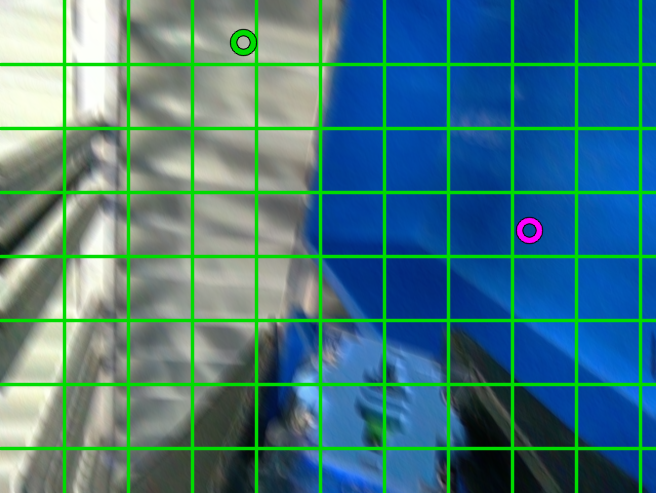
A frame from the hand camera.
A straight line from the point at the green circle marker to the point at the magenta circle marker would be 100 centimeters long.
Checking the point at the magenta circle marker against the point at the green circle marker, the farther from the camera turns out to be the point at the green circle marker.
